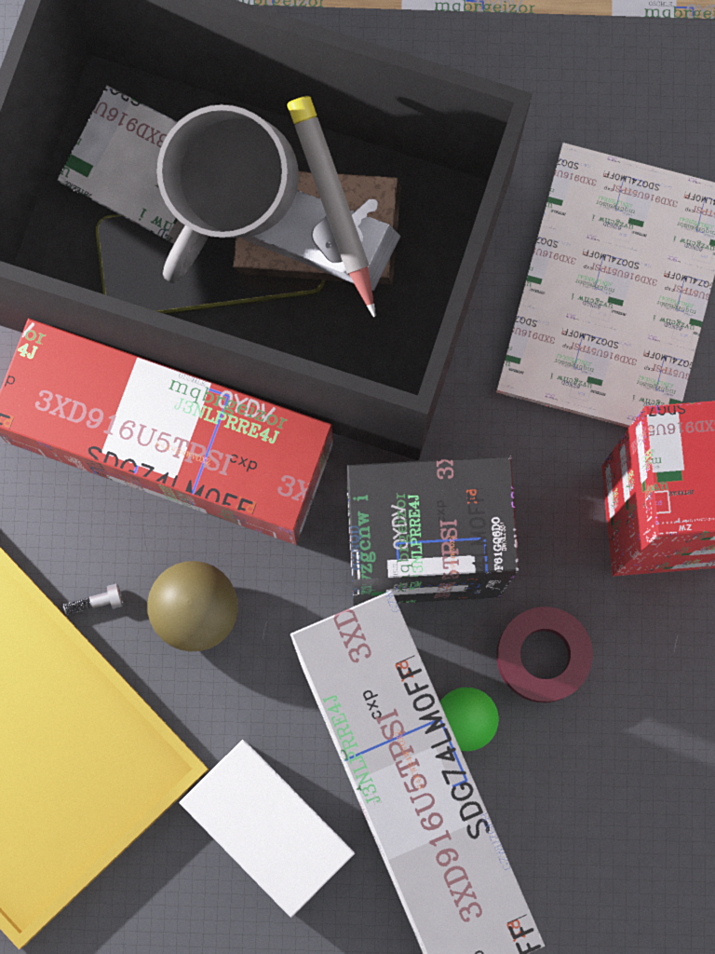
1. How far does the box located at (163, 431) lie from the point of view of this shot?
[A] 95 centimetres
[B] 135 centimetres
B
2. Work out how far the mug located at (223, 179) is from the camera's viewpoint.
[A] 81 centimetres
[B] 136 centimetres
B
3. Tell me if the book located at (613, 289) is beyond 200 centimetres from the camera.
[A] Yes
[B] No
B
